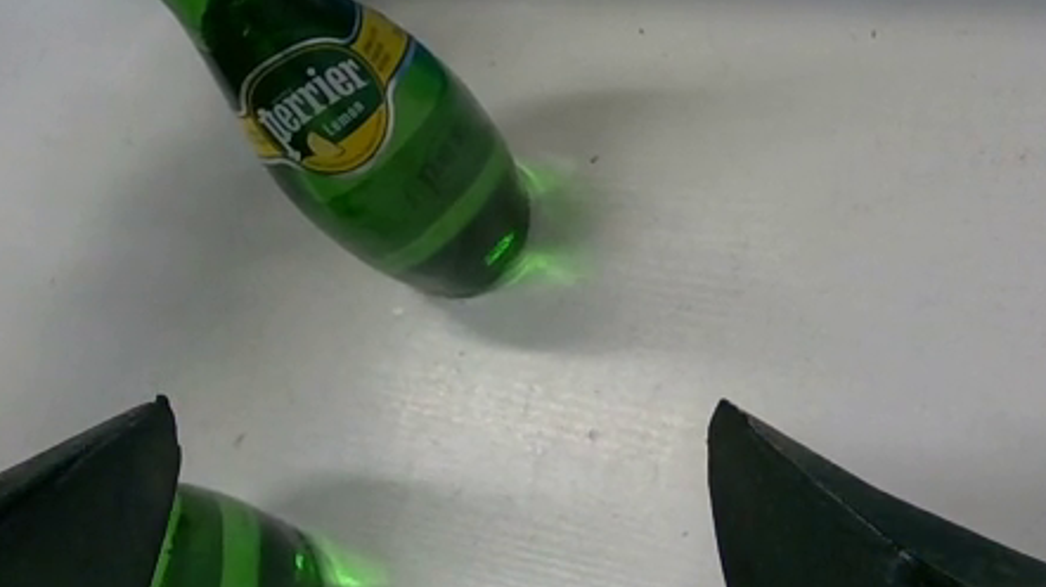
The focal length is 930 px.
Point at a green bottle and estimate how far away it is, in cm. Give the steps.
Location: (382, 145)
Edges: (248, 133), (371, 11)
Apparent span = sqrt((371 - 248)**2 + (133 - 11)**2) = 173 px
Real span ~ 4.8 cm
Distance = focal length * real span / apparent span = 930 * 4.8 / 173 = 25.8 cm
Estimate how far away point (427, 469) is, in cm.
33.8
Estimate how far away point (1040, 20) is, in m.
0.30
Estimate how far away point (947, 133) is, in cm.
30.2
